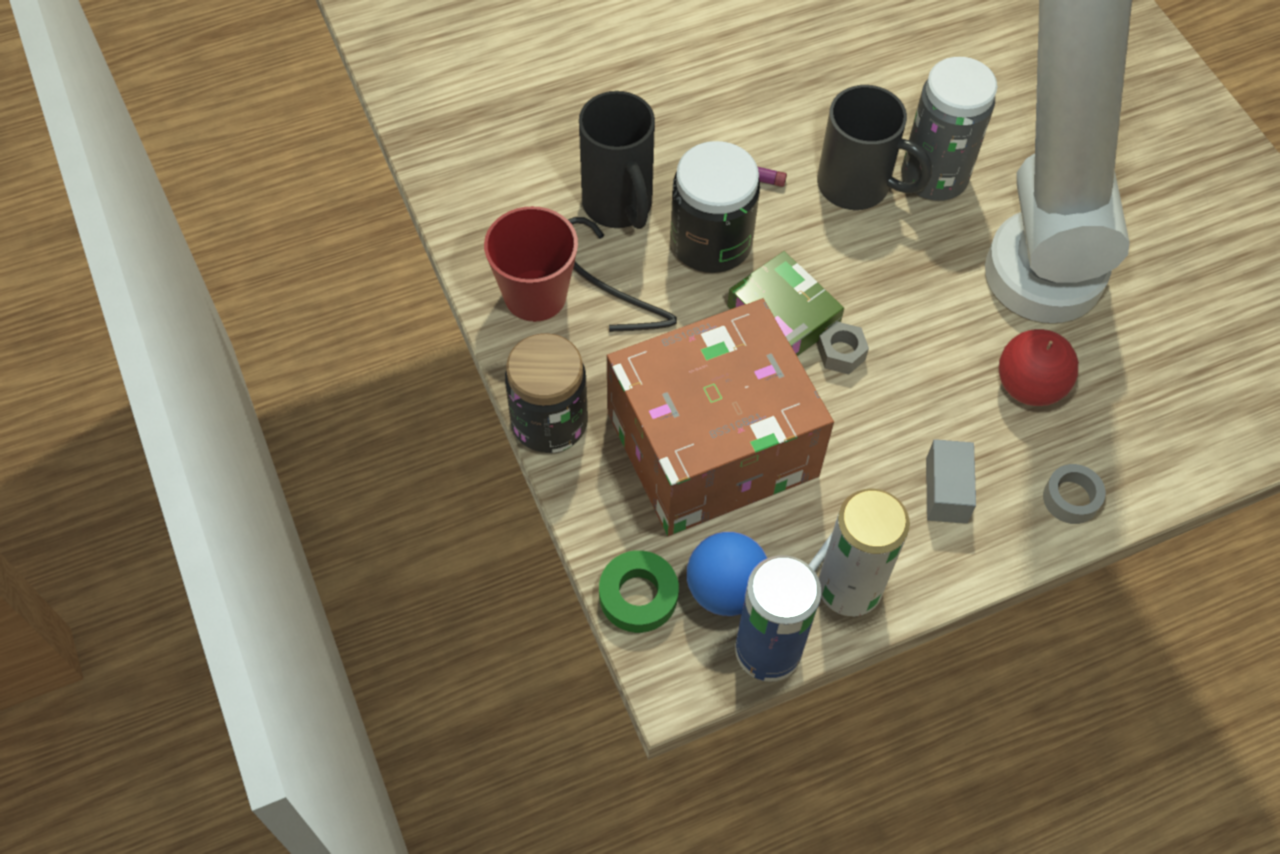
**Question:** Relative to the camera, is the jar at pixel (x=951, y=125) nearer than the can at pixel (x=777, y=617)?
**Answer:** No

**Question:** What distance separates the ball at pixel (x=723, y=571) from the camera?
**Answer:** ~110.7cm

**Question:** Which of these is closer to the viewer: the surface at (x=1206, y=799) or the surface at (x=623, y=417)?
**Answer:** The surface at (x=623, y=417)

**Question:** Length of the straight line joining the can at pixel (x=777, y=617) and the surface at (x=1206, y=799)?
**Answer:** ~120.7cm

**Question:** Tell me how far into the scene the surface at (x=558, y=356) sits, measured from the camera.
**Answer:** ~116.2cm

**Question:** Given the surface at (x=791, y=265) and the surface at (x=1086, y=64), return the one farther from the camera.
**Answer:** The surface at (x=791, y=265)

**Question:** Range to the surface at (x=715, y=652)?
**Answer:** ~114.3cm

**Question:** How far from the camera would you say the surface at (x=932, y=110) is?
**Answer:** ~126.8cm

